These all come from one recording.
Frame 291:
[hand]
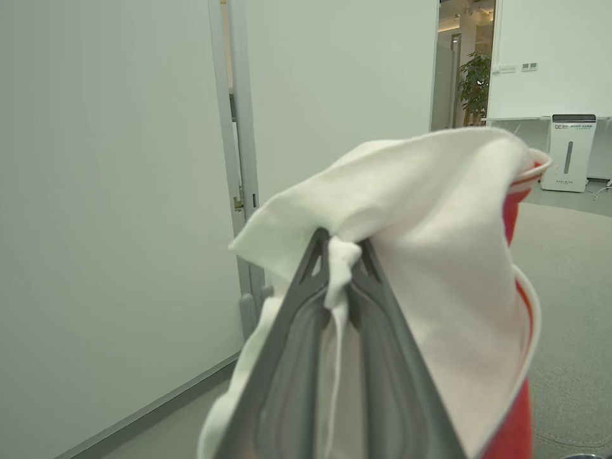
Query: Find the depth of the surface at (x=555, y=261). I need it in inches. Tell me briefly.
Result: Approximately 25.0 inches.
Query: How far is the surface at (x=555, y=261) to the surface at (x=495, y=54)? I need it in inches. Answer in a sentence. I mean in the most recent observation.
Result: I'd say 137.1 inches.
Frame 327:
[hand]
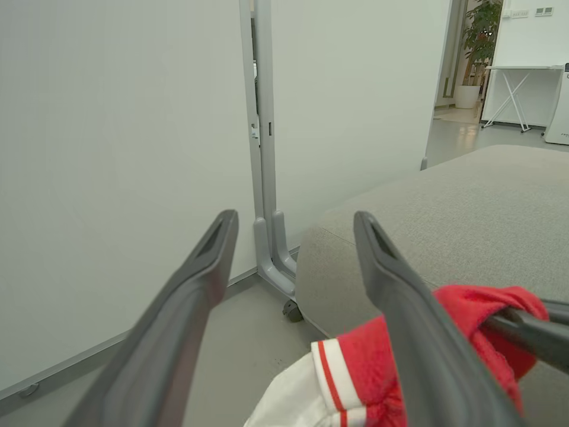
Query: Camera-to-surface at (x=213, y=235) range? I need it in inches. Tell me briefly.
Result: 3.7 inches from the camera.
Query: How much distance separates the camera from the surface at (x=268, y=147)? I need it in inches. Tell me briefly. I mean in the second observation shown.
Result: Maybe 30.8 inches.
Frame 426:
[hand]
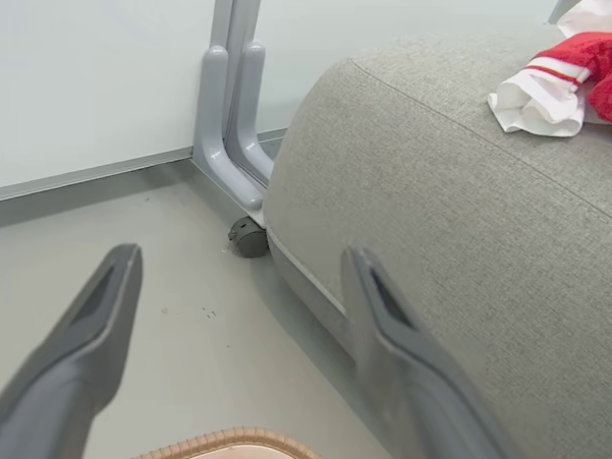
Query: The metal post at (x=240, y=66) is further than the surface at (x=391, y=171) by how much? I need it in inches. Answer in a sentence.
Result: The metal post at (x=240, y=66) sits 11.4 inches further back.
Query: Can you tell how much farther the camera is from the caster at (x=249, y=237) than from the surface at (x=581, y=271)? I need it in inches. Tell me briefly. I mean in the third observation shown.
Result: 13.3 inches.
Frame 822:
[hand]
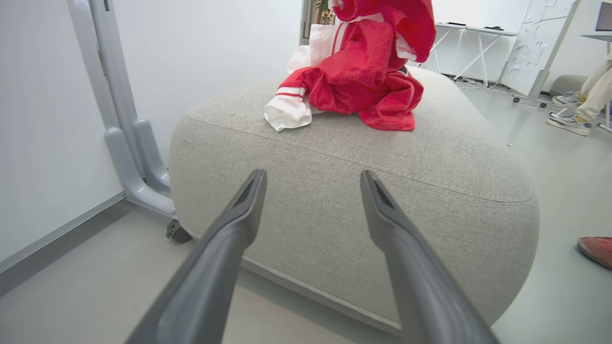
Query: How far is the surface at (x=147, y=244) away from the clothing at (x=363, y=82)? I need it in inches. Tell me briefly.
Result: Best guess: 22.4 inches.
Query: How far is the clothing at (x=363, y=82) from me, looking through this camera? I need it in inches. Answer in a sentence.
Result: The camera is 11.2 inches from the clothing at (x=363, y=82).
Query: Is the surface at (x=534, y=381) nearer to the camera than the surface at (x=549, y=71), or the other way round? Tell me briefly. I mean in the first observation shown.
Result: The surface at (x=534, y=381), I think.
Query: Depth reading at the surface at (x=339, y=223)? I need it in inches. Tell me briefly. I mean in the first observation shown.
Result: Looks like 3.6 inches.
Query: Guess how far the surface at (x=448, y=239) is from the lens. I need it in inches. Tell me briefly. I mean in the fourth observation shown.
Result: Estimated at 9.9 inches.
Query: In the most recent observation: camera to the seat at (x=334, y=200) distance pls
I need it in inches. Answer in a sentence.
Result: The depth is 11.0 inches.
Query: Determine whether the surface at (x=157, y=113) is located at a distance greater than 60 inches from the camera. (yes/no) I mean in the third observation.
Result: no
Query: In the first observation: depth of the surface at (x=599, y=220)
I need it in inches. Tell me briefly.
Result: About 34.1 inches from the camera.
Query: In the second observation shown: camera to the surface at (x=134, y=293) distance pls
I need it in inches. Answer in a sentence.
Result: It's roughly 26.2 inches from the lens.
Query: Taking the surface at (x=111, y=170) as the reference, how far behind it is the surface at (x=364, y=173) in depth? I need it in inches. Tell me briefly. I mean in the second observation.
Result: Just about 21.5 inches.
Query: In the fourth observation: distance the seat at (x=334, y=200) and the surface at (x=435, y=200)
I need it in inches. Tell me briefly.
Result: Roughly 4.3 inches in a straight line.
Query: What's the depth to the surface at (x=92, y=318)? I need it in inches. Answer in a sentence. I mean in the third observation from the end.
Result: That's 24.4 inches.
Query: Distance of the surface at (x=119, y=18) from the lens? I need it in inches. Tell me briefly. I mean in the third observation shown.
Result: Depth: 22.4 inches.
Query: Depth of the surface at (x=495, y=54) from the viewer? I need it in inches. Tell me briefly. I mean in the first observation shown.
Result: Roughly 122.2 inches.
